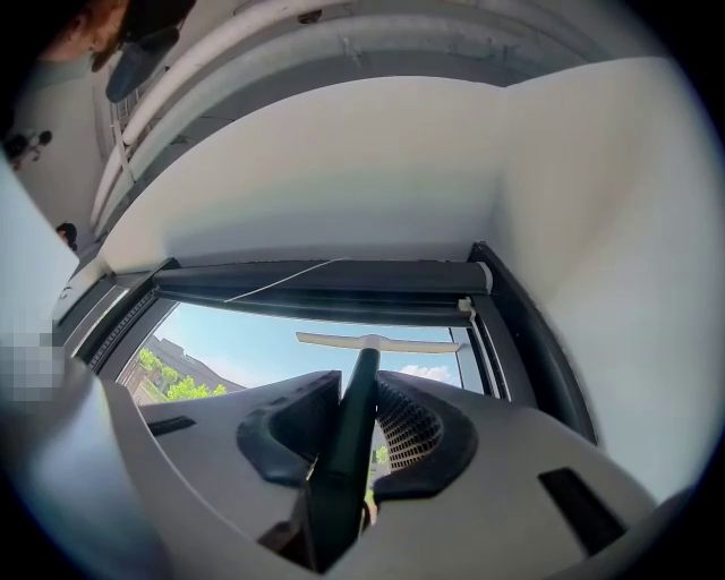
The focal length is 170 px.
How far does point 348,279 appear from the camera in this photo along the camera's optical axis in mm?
240

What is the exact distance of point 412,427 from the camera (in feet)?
0.219

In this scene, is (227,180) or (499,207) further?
(227,180)

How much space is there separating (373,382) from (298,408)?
0.059m

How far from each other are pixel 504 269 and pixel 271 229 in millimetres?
420

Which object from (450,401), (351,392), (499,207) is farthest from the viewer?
(499,207)

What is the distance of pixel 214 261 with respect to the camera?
1.318 ft

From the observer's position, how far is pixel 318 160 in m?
0.230

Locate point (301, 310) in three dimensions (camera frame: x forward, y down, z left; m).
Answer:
(0.237, 0.034, 0.082)

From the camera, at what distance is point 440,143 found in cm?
19.0

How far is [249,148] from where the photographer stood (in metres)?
0.219

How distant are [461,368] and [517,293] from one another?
126 mm

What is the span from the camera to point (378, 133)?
0.641 ft

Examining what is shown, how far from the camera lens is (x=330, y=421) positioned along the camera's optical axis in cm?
8.7

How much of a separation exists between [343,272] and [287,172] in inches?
7.82

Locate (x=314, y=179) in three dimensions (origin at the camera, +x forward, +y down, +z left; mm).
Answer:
(251, -177, 74)

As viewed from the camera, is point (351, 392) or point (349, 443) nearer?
point (349, 443)
